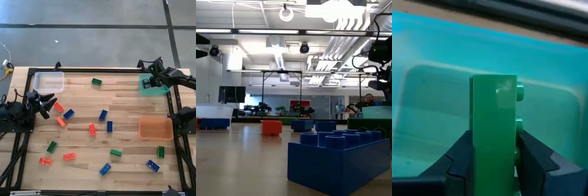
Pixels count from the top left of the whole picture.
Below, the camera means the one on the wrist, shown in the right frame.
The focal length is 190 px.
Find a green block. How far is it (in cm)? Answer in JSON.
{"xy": [493, 110], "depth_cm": 8.4}
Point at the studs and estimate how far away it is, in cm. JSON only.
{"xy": [519, 91], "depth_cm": 8.9}
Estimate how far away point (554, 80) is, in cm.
18.0
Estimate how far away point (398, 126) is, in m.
0.167
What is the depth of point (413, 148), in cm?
16.7
